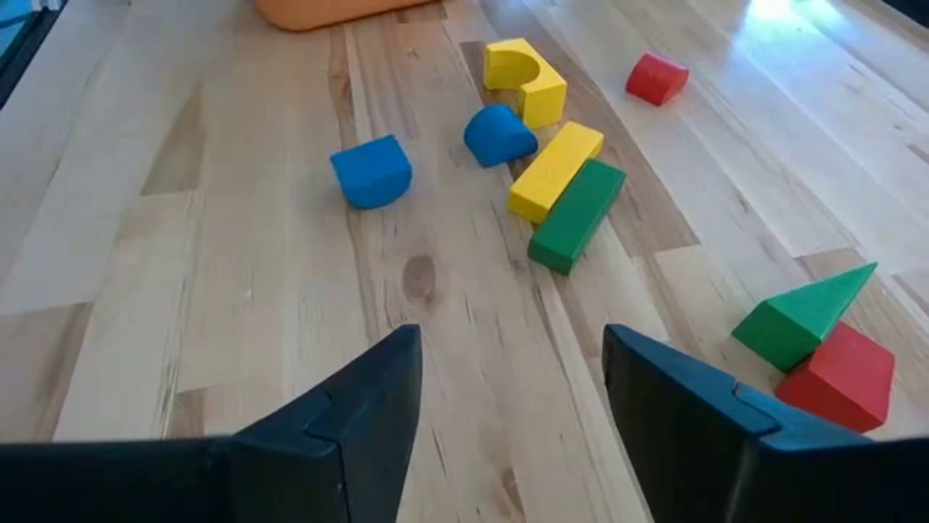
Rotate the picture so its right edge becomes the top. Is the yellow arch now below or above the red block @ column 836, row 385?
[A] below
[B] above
A
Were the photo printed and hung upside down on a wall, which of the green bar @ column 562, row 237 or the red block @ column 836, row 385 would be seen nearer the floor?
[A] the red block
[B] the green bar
B
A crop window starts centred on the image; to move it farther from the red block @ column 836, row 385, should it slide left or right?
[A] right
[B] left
B
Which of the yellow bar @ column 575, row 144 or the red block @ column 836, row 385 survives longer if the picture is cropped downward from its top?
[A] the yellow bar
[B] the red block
B
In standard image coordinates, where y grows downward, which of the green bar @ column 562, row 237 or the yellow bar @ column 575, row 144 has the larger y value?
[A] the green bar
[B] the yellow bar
A
